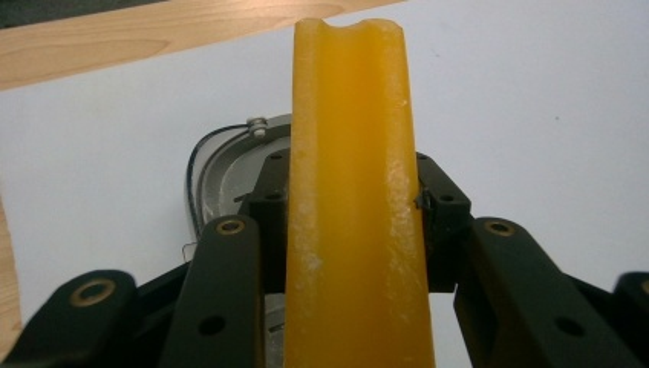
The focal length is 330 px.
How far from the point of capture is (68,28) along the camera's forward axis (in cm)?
22.0

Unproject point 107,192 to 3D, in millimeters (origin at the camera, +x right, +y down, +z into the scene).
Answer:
(-122, 5, 186)

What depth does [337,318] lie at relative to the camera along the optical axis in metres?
0.072

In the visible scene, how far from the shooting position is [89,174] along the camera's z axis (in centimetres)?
18.7

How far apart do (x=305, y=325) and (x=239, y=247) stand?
2.2 cm

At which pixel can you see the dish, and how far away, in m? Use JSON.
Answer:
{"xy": [222, 172], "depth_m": 0.169}

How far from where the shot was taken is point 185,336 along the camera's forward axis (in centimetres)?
4.9

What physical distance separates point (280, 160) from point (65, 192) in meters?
0.149

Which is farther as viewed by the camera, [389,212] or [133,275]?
[133,275]

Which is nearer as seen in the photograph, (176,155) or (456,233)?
(456,233)

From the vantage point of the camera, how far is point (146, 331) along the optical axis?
0.061 meters

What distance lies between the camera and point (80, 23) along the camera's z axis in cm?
22.3

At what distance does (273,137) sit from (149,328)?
0.120 m

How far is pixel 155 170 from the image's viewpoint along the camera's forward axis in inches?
7.62

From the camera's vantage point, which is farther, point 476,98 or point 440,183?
point 476,98

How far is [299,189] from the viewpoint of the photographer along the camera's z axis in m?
0.082

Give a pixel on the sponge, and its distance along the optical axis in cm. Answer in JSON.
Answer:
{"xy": [352, 201], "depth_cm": 8.1}

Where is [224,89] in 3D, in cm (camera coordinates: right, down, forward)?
(-6.5, -6.1, 21.5)

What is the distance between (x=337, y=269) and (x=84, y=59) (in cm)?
23.5
